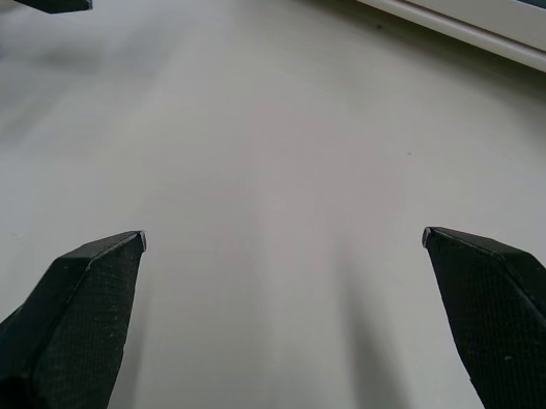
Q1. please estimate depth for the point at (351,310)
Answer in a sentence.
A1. Seen from the camera, the point at (351,310) lies at a depth of 139 mm.

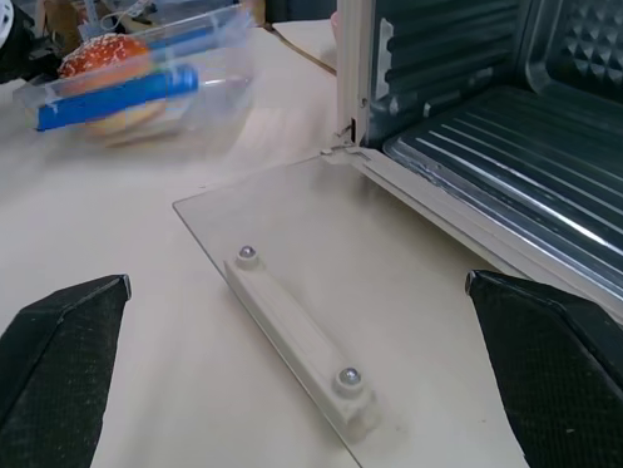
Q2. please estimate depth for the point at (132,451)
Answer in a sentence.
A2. Seen from the camera, the point at (132,451) lies at a depth of 222 mm.

